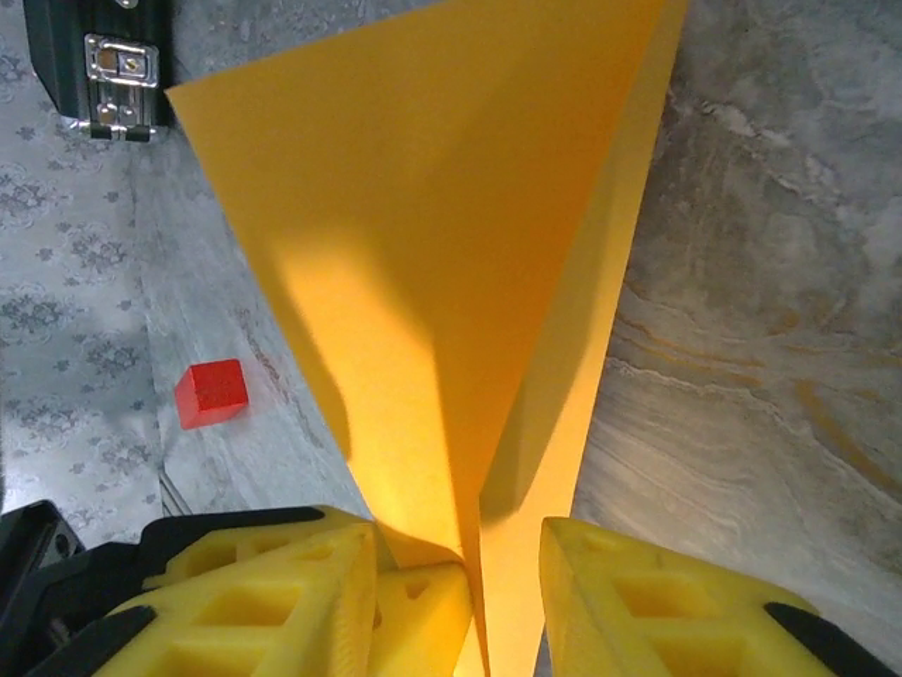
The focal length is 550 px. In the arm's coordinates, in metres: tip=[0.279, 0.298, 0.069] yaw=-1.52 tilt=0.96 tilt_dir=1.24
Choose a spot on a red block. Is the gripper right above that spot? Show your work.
Red block: at (212, 394)
Spot straight below the gripper: (640, 474)
Error right in the picture ≈ -0.276 m
Error up in the picture ≈ -0.027 m (as if seen from straight overhead; perspective puts the point's pixel above the landing spot)
Picture right, in the arm's axes = (cos(yaw), sin(yaw)) = (cos(-1.52), sin(-1.52)) = (0.051, -0.999)
Picture up, in the arm's axes = (-sin(yaw), cos(yaw)) = (0.999, 0.051)
Move = error right × picture right + error up × picture up = -0.276 × (0.051, -0.999) + (-0.027) × (0.999, 0.051) = (-0.041, 0.274) m
Goal = tip + move = (0.279, 0.298) + (-0.041, 0.274) = (0.238, 0.572) m
Distance to move = √((-0.041)² + 0.274²) = 0.277 m
Lined up (within 0.02 m)? 0.277 ≥ 0.02, so no
